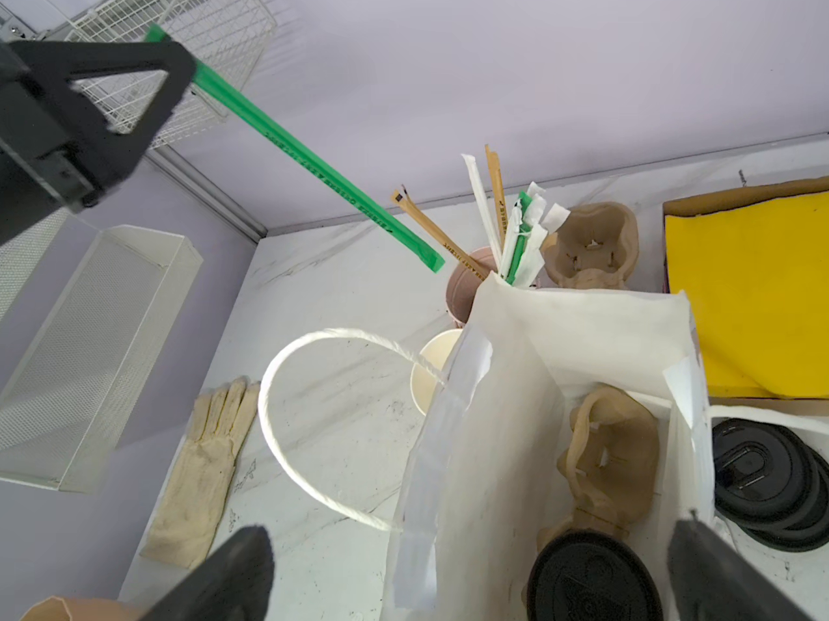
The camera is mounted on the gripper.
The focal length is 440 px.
Does the brown pulp carrier have to move farther from or closer to the camera to get to the takeout coffee? Answer: Closer.
To get the brown pulp carrier over to the yellow-lined cardboard box located at (x=808, y=295), would it have to go right or left in the image? Answer: Right.
Which vertical image direction gets the gripper lined up with the takeout coffee? Answer: Down.
